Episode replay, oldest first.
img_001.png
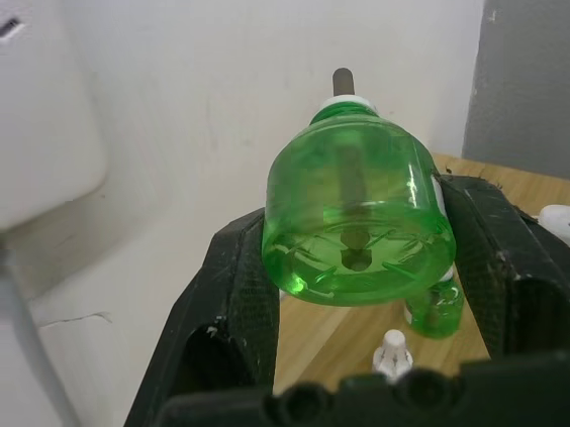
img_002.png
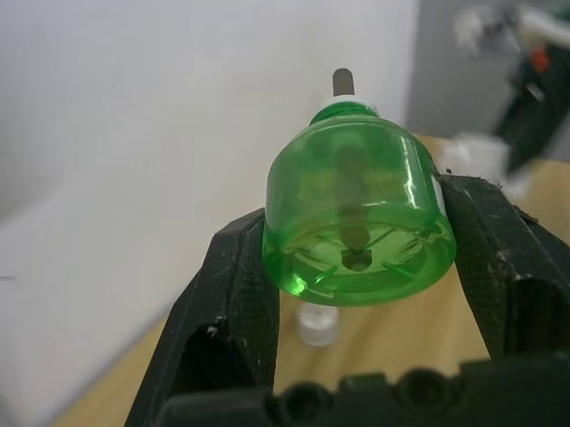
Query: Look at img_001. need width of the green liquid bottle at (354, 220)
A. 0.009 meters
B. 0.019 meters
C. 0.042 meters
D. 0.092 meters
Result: C
